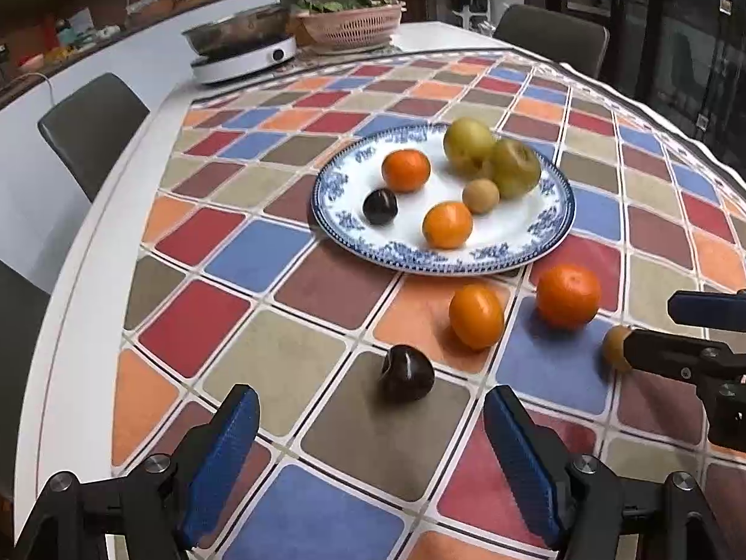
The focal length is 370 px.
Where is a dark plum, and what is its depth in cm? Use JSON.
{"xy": [406, 373], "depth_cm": 17.1}
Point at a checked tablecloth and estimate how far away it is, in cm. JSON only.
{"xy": [315, 534], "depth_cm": 14.3}
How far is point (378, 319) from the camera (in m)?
0.221
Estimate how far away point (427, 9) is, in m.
1.789
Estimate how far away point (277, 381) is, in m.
0.200
